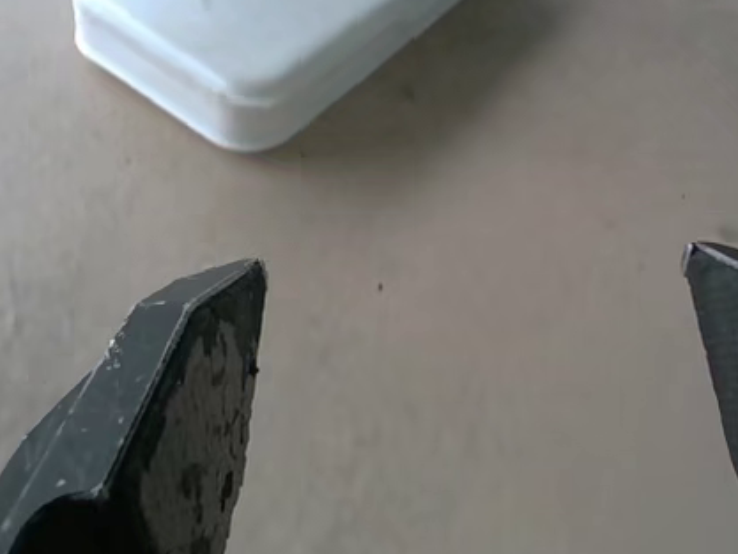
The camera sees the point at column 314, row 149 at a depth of 23 centimeters.
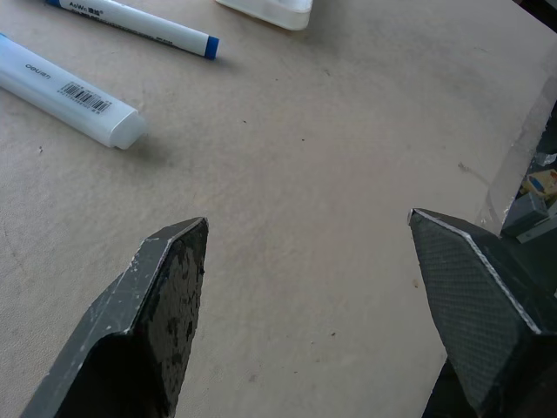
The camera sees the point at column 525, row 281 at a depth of 6 centimeters.
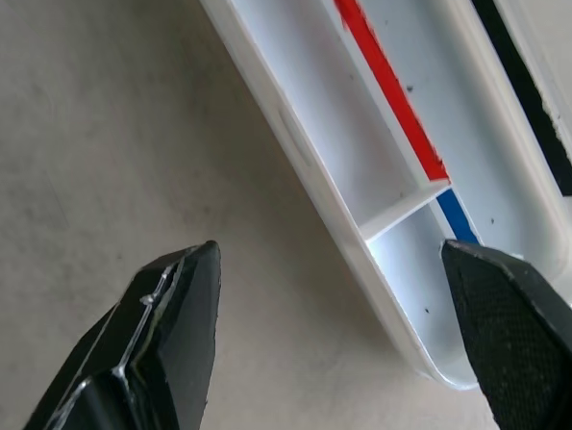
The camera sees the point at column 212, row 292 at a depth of 9 centimeters.
